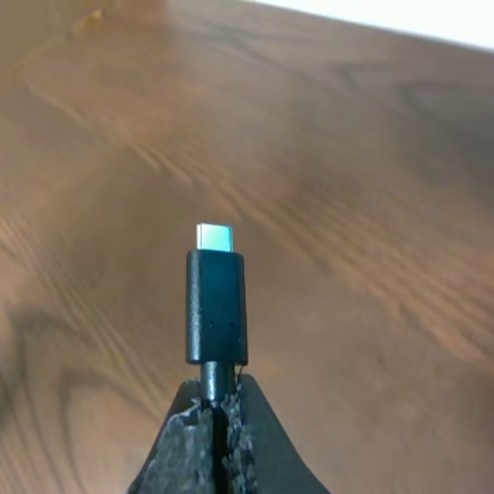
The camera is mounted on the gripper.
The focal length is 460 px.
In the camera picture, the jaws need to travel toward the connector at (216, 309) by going up.
